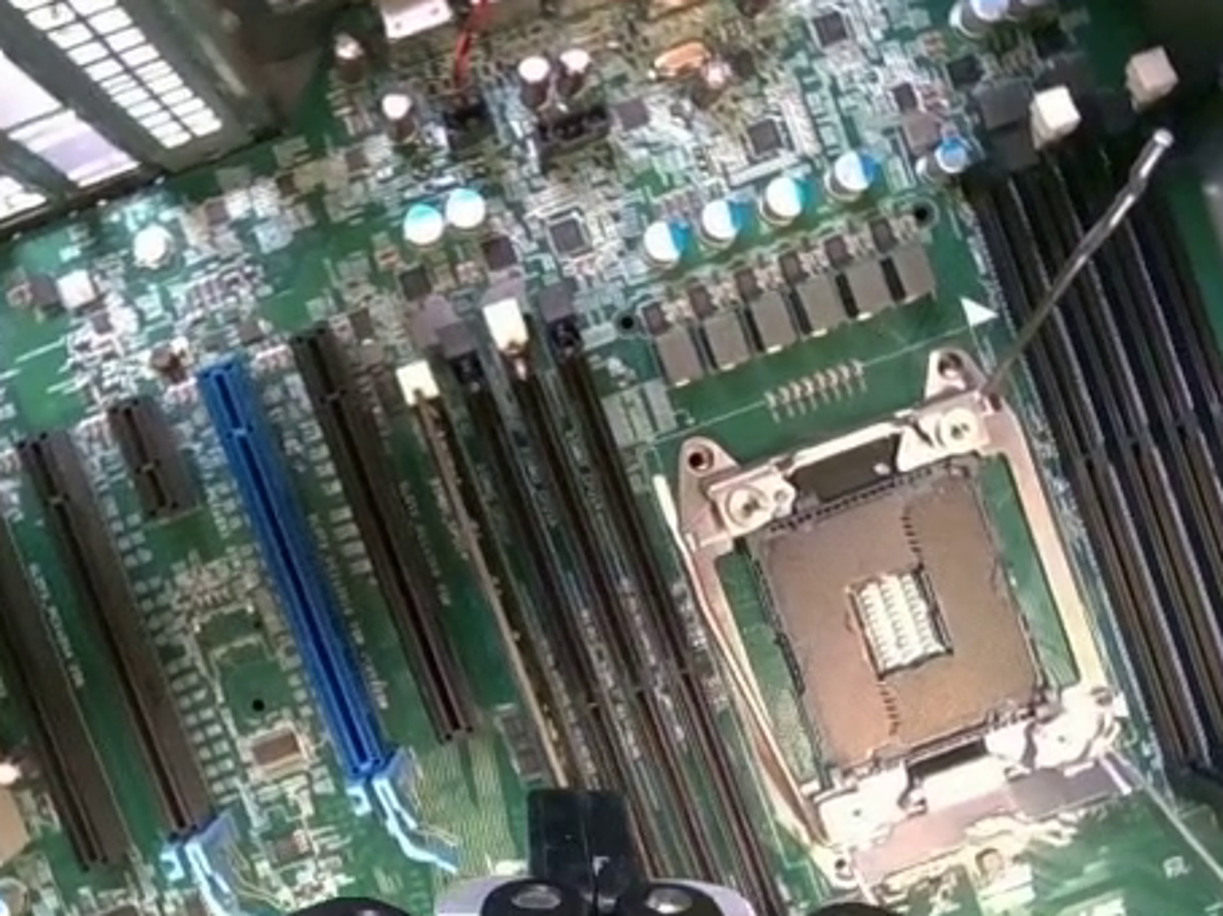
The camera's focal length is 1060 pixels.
Q1. width of the CPU socket seen at 893,631?
A1. Maybe 7.9 cm.

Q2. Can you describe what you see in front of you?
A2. I'm looking down at a green circuit board inside what looks like a computer case. There's a square socket in a metal frame on the right, with long dark slots on both sides of it and a blue slot further left. Part of my gripper shows at the bottom edge, and there's a metal grille in the top left corner.

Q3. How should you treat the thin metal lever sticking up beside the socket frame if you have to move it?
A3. Move it gently along its hinge, without bending it sideways or letting it snap down onto the board.

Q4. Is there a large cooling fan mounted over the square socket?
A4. No, nothing is mounted over it.

Q5. So how far away from us is the ram seen at 488,564 in this picture?
A5. Looks like 22.6 cm.

